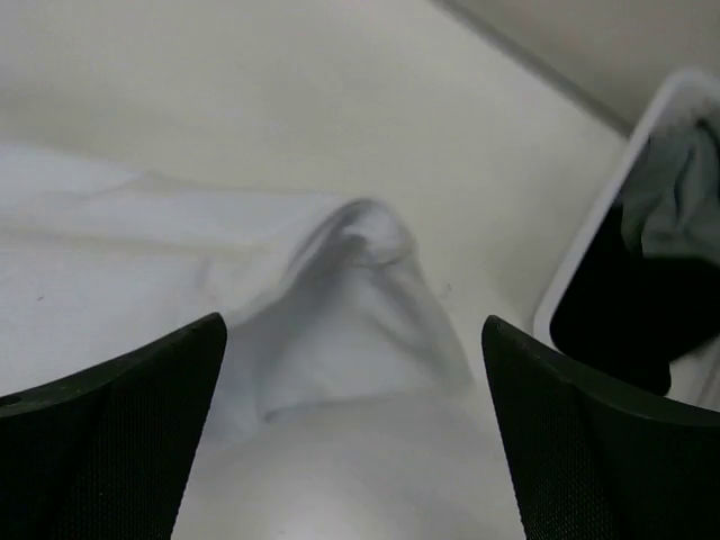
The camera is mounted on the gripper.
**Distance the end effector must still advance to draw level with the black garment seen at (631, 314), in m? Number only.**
0.174

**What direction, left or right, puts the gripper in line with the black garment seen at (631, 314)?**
right

